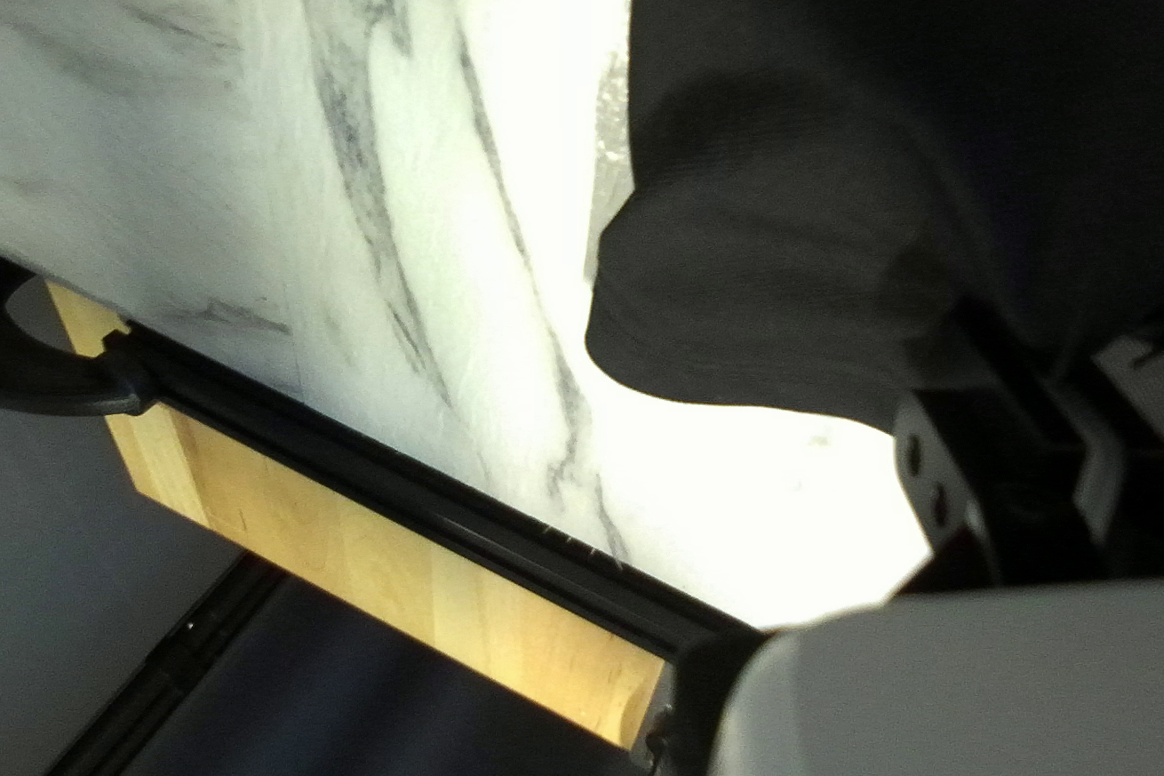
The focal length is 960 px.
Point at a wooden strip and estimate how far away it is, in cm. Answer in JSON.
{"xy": [386, 569], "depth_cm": 42.7}
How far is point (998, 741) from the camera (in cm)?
6.6
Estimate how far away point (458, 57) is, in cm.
20.9
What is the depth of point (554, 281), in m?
0.243
